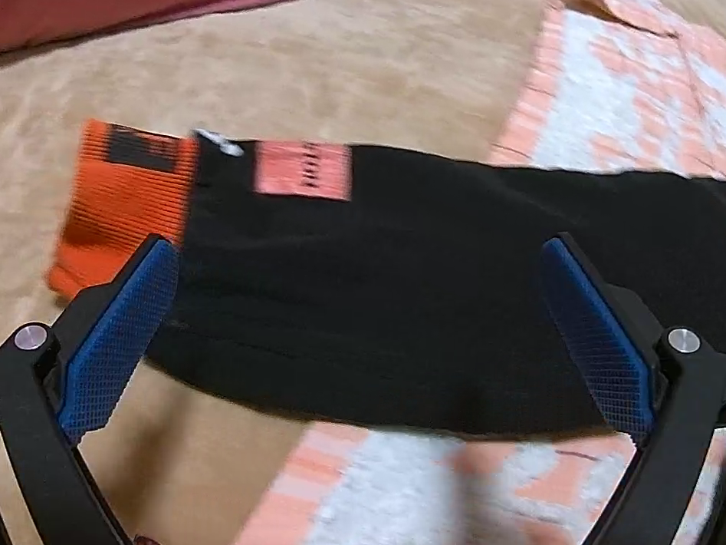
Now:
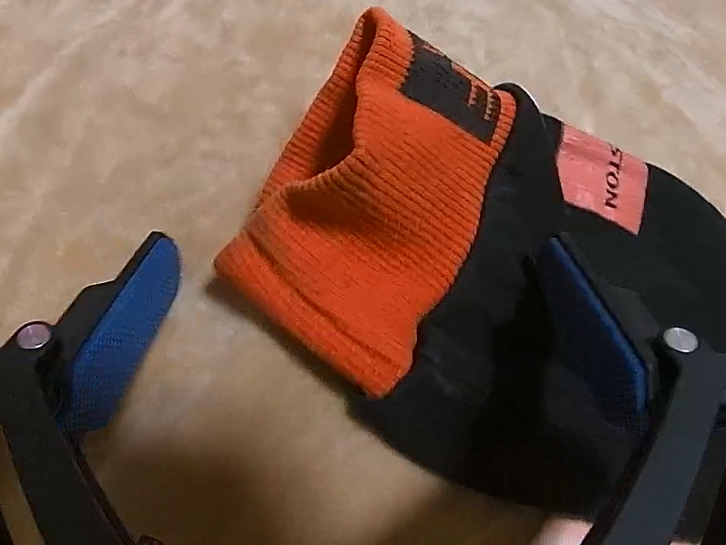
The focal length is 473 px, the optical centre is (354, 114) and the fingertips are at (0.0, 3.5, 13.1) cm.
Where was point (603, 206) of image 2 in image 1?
[304, 187]
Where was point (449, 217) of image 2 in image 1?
[154, 222]
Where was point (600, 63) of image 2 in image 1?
[336, 79]
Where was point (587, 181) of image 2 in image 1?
[286, 174]
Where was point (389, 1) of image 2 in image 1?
[155, 97]
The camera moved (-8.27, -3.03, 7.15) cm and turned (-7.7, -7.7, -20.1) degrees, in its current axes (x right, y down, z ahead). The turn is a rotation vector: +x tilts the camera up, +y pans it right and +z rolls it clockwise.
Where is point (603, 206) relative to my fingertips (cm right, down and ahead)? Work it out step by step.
Same point in image 1: (304, 187)
Lens distortion: too large to triangulate
Estimated depth ≈ 13.9 cm
Right of the camera ≈ 8.3 cm
Down from the camera ≈ 3.1 cm
Offset = (right, down, depth) - fingertips = (8.3, 3.1, 13.9) - (0.0, 3.5, 13.1) = (8.3, -0.4, 0.8) cm
Between the fingers? no
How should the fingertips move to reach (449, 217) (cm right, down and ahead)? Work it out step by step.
Same point in image 1: (154, 222)
Lens distortion: too large to triangulate
Estimated depth ≈ 10.7 cm
Right of the camera = (x - centre x) * depth / focal length = (449 - 354) * 10.7 / 473 = 2.1 cm
Down from the camera = (y - centre y) * depth / focal length = (217 - 114) * 10.7 / 473 = 2.3 cm
Offset = (right, down, depth) - fingertips = (2.1, 2.3, 10.7) - (0.0, 3.5, 13.1) = (2.1, -1.2, -2.4) cm
Between the fingers? maybe
